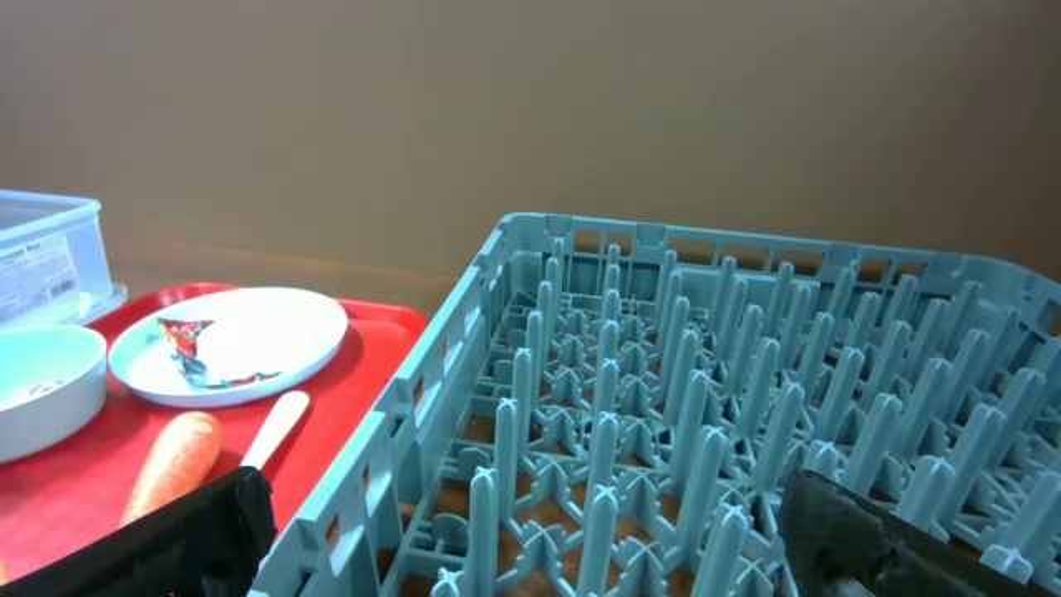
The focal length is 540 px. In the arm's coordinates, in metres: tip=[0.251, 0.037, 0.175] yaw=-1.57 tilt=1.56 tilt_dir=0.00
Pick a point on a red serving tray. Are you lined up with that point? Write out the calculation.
Red serving tray: pixel (68, 483)
Going straight down, the gripper lands: below the image
Gap right in the image ≈ -0.274 m
Gap up in the image ≈ 0.175 m
Image right, in the arm's axes = (cos(yaw), sin(yaw)) = (cos(-1.57), sin(-1.57)) = (0.001, -1.000)
Image up, in the arm's axes = (-sin(yaw), cos(yaw)) = (1.000, 0.001)
Move = gap right × image right + gap up × image up = -0.274 × (0.001, -1.000) + 0.175 × (1.000, 0.001) = (0.175, 0.274) m
Goal = tip + move = (0.251, 0.037) + (0.175, 0.274) = (0.426, 0.311) m
Length of the move = √(0.175² + 0.274²) = 0.325 m
Lined up (within 0.02 m)? 0.325 ≥ 0.02, so no
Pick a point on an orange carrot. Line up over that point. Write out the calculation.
Orange carrot: pixel (186, 448)
Going straight down, the gripper lands: below the image
Gap right in the image ≈ -0.196 m
Gap up in the image ≈ 0.178 m
Image right, in the arm's axes = (cos(yaw), sin(yaw)) = (cos(-1.57), sin(-1.57)) = (0.001, -1.000)
Image up, in the arm's axes = (-sin(yaw), cos(yaw)) = (1.000, 0.001)
Move = gap right × image right + gap up × image up = -0.196 × (0.001, -1.000) + 0.178 × (1.000, 0.001) = (0.178, 0.196) m
Goal = tip + move = (0.251, 0.037) + (0.178, 0.196) = (0.429, 0.233) m
Length of the move = √(0.178² + 0.196²) = 0.265 m
Lined up before the move (within 0.02 m)? 0.265 ≥ 0.02, so no
